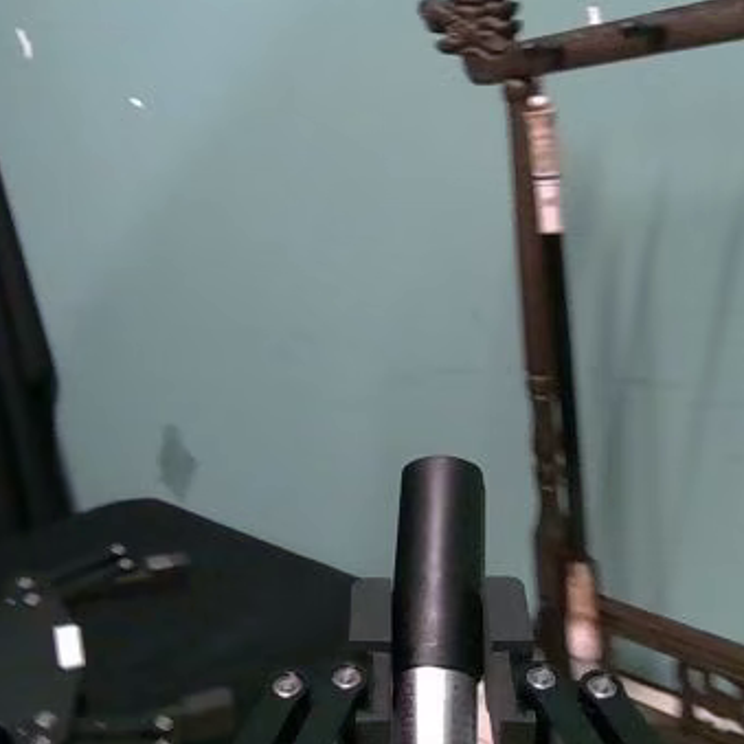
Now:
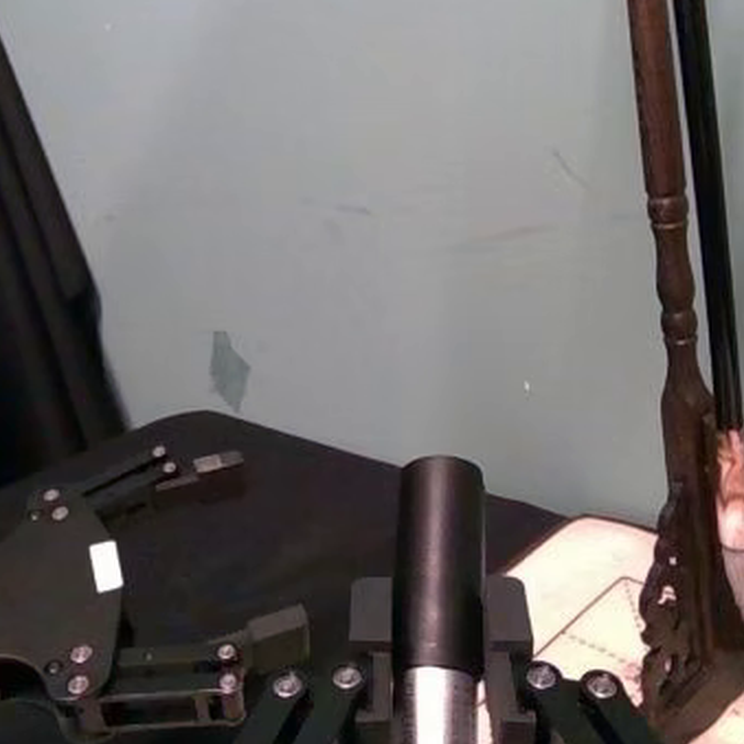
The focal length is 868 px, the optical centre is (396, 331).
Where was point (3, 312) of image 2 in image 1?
out of view
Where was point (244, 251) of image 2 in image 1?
[200, 358]
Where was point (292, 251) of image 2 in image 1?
[244, 363]
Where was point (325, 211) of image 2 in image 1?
[276, 333]
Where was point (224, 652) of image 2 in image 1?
[162, 723]
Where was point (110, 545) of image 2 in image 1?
[73, 628]
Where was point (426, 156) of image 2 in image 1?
[366, 298]
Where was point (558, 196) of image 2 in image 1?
[472, 345]
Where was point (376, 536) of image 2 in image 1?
[299, 629]
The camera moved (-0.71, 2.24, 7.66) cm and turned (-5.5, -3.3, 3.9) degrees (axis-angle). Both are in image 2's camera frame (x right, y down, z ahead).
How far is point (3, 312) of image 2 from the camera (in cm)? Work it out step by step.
In image 1: out of view, so can't triangulate
Estimated depth ≈ 80.5 cm
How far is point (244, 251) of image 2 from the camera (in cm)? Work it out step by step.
In image 1: (200, 358)
Lens distortion: small
Without the rotation = (200, 358) rotated by (5.5, 3.3, -3.9) degrees = (251, 286)
Shift in y = 286 - 251 = 35 px
Pixels from centre = 286 - 331 = -45 px
Depth = (focal length · move down - pixels from centre · move ahead) / shift = (868 · 2.24 - (-45) · 7.66) / 35 = (1944.32 - (-344.7)) / 35 = 2289.02 / 35 = 65.4 cm
